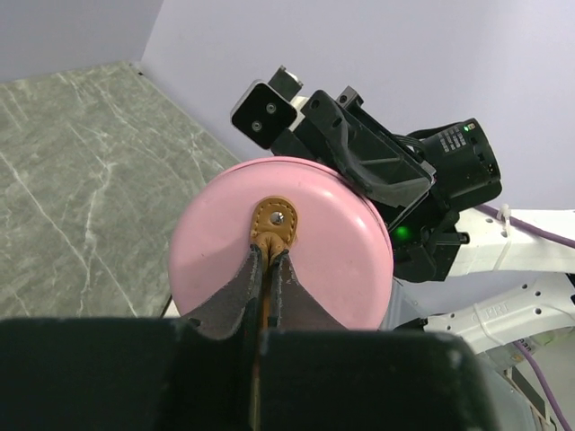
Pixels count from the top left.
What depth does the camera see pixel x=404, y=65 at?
It's 616 millimeters away.
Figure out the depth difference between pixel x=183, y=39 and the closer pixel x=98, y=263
Looks like 280 millimeters.
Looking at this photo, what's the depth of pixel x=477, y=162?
259 millimeters, roughly.
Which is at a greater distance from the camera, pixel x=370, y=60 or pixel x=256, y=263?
Pixel x=370, y=60.
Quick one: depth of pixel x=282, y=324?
About 75 millimeters from the camera.
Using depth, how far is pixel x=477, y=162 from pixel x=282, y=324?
I get 242 millimeters.
